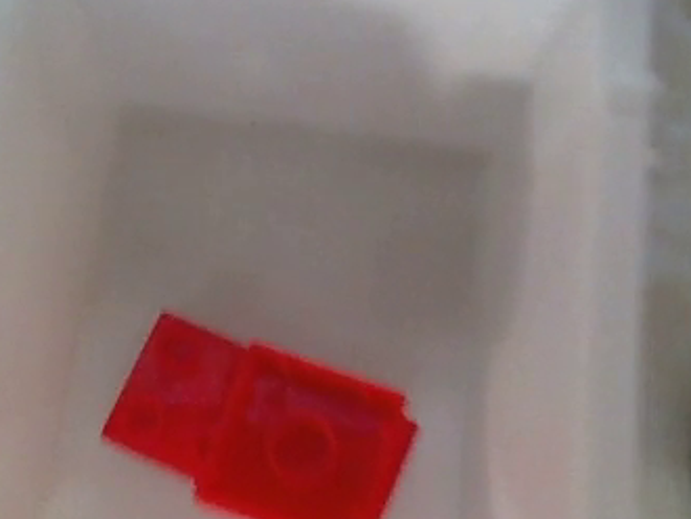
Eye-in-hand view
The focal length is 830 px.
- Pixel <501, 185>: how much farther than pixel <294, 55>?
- Approximately 2.9 cm.
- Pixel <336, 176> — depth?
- Approximately 21.9 cm.
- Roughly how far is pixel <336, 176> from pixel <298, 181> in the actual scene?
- Approximately 1.0 cm.
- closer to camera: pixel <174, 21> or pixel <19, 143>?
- Pixel <19, 143>.
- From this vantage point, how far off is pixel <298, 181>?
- Approximately 21.8 cm.
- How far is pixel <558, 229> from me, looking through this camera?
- Approximately 16.4 cm.
